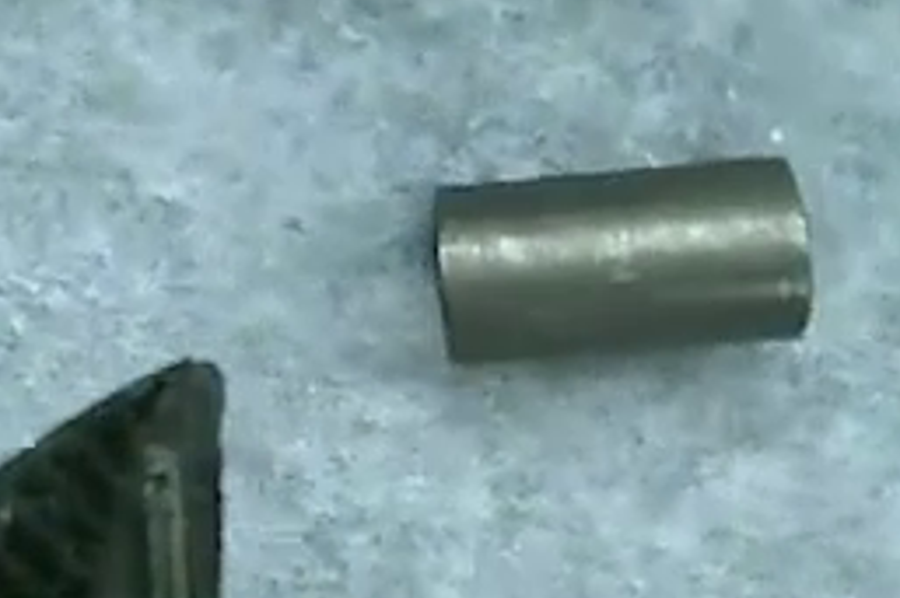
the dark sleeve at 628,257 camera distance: 14.4 centimeters
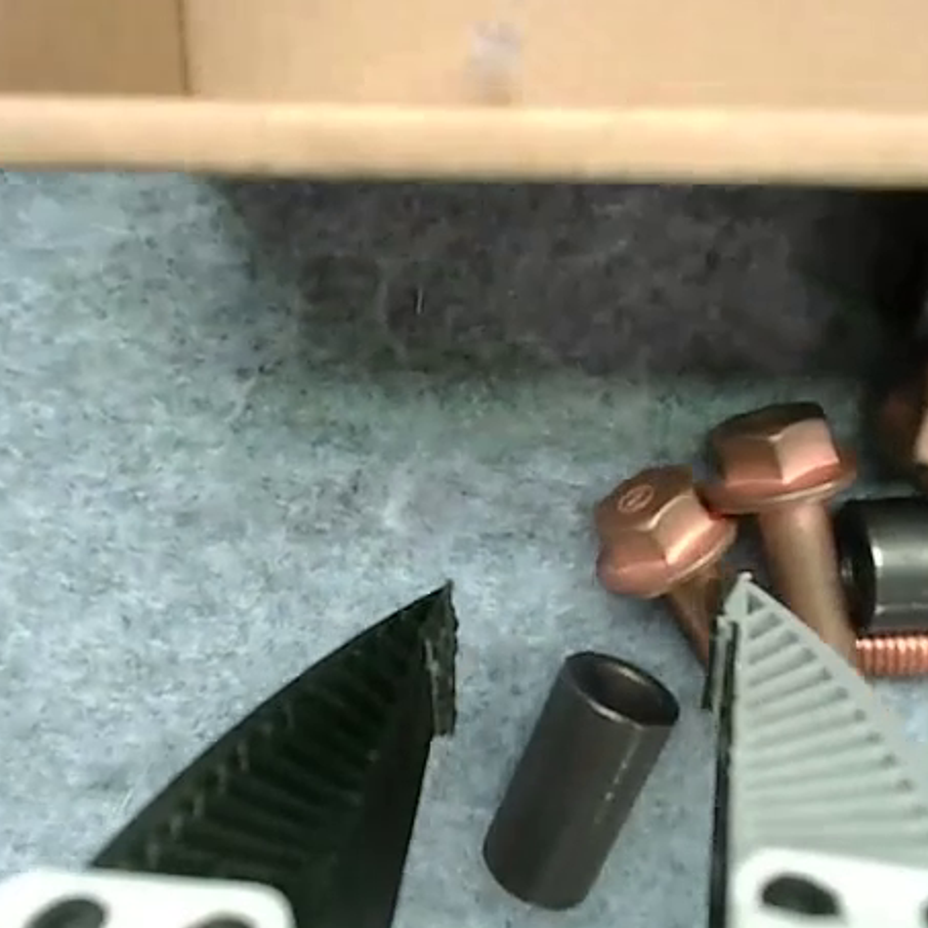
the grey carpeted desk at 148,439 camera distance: 13.0 centimeters
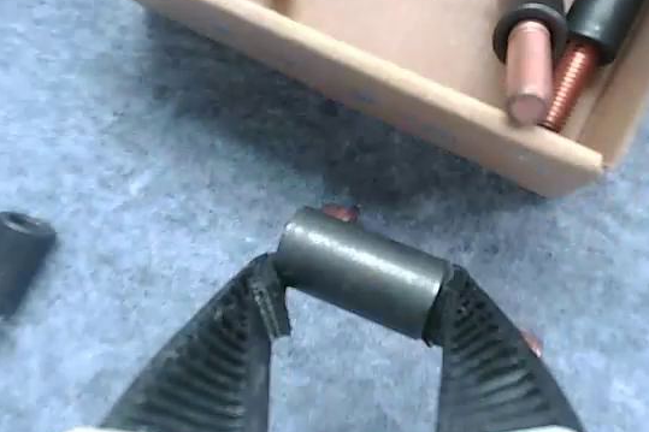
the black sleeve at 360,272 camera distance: 11.2 centimeters
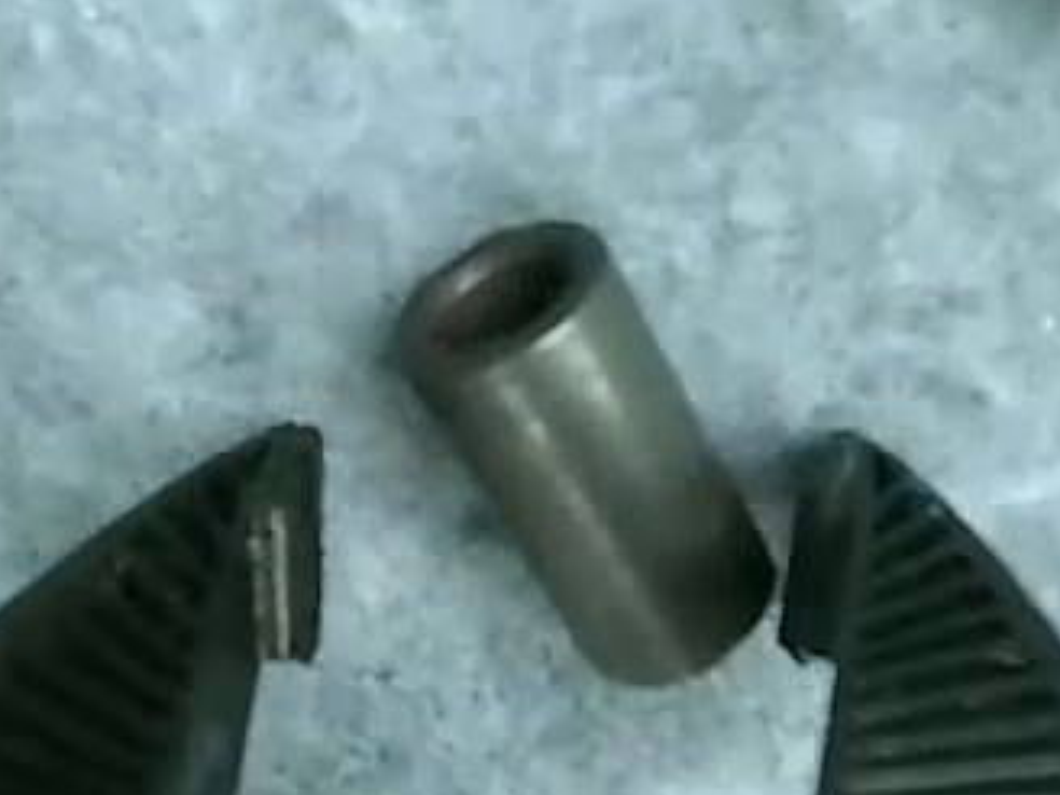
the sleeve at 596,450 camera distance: 10.8 centimeters
